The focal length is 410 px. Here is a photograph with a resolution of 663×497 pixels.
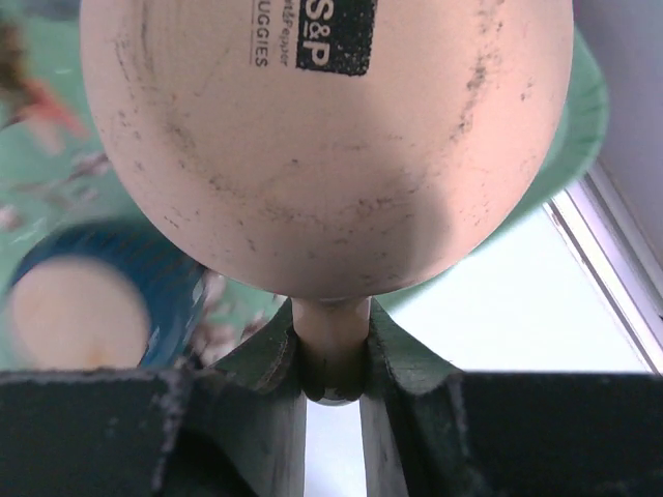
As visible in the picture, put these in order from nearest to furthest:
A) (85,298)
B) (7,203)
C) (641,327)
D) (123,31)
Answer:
(123,31) → (85,298) → (7,203) → (641,327)

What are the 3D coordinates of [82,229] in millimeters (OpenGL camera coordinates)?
(-117, 10, -185)

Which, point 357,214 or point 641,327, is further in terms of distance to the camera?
point 641,327

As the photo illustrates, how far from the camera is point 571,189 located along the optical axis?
0.769 ft

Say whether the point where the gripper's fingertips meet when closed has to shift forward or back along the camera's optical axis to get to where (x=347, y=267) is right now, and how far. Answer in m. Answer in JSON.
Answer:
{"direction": "back", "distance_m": 0.070}

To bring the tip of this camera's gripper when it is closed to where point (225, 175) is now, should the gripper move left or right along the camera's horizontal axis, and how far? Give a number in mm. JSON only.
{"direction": "left", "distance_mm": 18}

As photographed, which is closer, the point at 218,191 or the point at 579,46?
the point at 218,191

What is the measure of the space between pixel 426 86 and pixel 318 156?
2.1 cm

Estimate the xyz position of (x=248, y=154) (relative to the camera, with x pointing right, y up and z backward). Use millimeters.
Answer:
(-15, 16, -68)

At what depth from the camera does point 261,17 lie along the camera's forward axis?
0.202 feet

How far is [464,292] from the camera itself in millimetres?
247

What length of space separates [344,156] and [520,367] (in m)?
0.243

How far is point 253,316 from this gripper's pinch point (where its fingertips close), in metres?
0.111

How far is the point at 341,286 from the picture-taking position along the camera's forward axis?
0.084 metres

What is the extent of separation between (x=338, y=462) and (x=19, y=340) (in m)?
0.203

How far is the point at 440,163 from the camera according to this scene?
70 millimetres

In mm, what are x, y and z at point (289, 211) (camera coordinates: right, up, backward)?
(-8, 7, -71)

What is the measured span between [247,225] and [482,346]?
22.3 centimetres

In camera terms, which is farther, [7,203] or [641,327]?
[641,327]

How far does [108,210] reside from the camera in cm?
23.0

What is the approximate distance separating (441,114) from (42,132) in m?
0.238

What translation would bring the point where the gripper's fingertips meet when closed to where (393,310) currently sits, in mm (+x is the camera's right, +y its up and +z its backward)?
(34, -17, -86)

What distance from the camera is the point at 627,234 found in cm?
24.5

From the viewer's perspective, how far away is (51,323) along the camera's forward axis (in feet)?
0.585

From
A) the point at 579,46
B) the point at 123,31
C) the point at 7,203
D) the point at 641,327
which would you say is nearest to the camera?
the point at 123,31

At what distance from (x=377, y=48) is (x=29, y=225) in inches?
9.86

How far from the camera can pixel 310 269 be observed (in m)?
0.079
